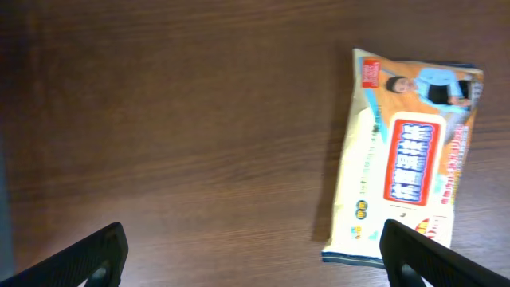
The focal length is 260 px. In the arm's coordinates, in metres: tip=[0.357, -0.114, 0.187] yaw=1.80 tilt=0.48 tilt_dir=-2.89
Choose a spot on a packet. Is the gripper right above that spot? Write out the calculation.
Packet: pixel (415, 96)
Where the gripper would land: (256, 179)
Gap right in the image ≈ 0.157 m
Gap up in the image ≈ 0.087 m
Image right, in the arm's axes = (cos(yaw), sin(yaw)) = (cos(1.80), sin(1.80)) = (-0.227, 0.974)
Image up, in the arm's axes = (-sin(yaw), cos(yaw)) = (-0.974, -0.227)
Move = gap right · image right + gap up · image up = 0.157 · (-0.227, 0.974) + 0.087 · (-0.974, -0.227) = (-0.120, 0.133) m
Goal = tip + move = (0.357, -0.114) + (-0.120, 0.133) = (0.237, 0.019) m
Length of the move = √((-0.120)² + 0.133²) = 0.179 m
Lined up (within 0.02 m)? 0.179 ≥ 0.02, so no
